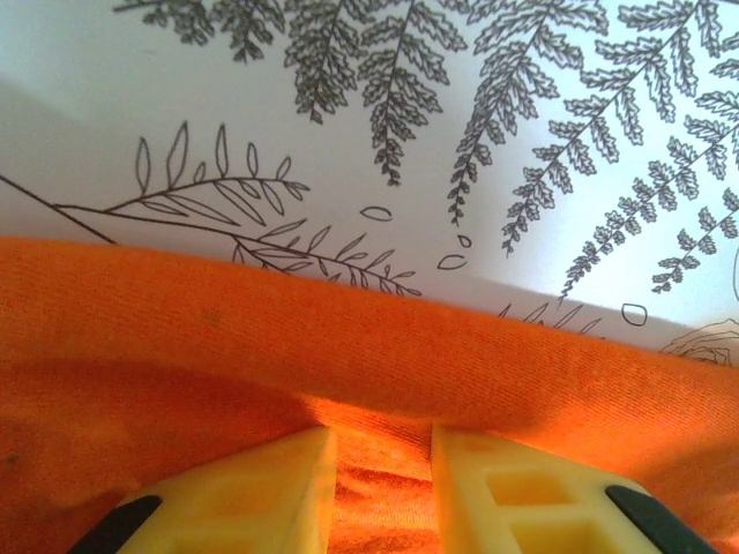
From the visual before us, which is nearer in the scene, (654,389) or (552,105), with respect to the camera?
(552,105)

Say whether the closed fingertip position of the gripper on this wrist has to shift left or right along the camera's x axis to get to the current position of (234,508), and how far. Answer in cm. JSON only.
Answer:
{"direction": "left", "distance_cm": 2.2}

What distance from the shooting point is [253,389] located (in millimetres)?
74

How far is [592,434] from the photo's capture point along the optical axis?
0.308ft

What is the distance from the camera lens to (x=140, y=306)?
62 mm

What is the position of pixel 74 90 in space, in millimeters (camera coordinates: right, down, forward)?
(-36, -23, 54)

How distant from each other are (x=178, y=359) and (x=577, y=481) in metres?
0.062

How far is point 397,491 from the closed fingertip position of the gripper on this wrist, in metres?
0.013

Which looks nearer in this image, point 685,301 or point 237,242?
point 237,242

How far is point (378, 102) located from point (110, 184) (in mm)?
38

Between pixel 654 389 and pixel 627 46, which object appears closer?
pixel 627 46

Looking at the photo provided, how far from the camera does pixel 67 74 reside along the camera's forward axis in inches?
2.09

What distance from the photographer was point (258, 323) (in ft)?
0.221

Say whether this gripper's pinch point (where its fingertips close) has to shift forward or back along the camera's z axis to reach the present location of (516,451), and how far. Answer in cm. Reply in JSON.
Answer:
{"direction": "back", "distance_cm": 1.9}

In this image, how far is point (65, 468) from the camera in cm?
7.3

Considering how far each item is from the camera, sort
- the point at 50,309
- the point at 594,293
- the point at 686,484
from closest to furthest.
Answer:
the point at 50,309
the point at 594,293
the point at 686,484

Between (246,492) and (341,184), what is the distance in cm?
4.9

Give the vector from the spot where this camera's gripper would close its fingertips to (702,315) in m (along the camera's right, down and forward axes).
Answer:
(0.072, -0.026, 0.007)

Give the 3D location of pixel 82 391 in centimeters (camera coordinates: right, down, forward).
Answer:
(-4.5, 1.7, 6.8)

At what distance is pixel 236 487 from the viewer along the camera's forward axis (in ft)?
0.227

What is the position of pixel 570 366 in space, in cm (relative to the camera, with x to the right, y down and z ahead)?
(3.8, 1.7, 8.6)

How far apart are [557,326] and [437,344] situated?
0.101 ft

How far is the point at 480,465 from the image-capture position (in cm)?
7.0

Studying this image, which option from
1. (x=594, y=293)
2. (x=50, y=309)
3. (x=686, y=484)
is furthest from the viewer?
(x=686, y=484)

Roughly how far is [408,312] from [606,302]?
0.147 ft

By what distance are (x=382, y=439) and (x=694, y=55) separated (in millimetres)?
83

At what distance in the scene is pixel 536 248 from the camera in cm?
8.1
